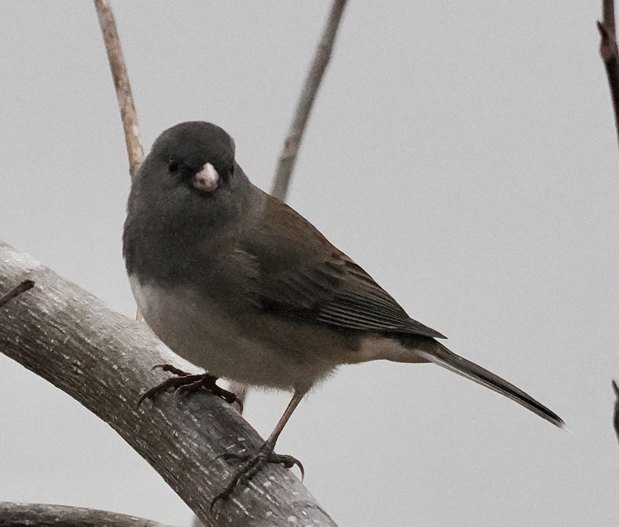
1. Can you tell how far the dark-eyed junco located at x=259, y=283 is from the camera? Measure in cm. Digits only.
33.7
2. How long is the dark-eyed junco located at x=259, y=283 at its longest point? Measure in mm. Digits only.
135
